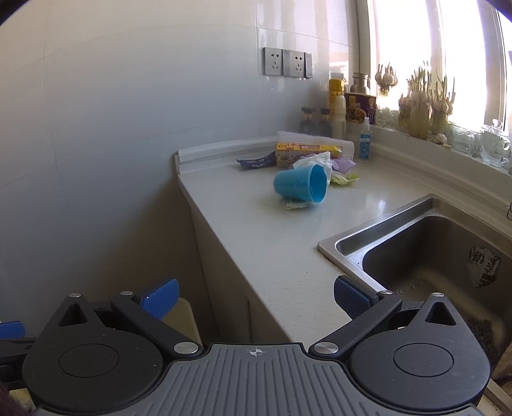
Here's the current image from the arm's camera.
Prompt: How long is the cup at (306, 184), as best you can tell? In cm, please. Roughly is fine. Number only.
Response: 10

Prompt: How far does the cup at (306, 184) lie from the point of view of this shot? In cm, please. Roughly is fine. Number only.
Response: 39

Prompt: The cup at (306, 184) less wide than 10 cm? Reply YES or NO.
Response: YES

